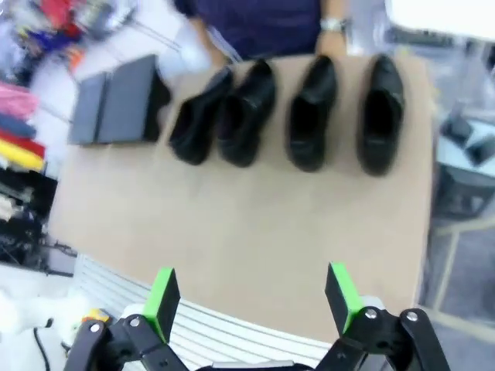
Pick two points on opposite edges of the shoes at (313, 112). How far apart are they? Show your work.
Actual size ≈ 6.9 cm
Opposite edges: (291, 108), (329, 115)
Apparent size = √((329 − 291)² + (115 − 108)²) = 39 px
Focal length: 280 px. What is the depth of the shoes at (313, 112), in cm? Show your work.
Distance from the camera = focal length × actual size / apparent size = 280 × 6.9 / 39 = 49.5 cm
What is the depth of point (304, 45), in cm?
67.3
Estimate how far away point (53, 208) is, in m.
0.923
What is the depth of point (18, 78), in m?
3.486
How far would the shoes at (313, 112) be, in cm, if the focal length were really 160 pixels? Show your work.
Distance from the camera = focal length × actual size / apparent size = 160 × 6.9 / 39 = 28.3 cm
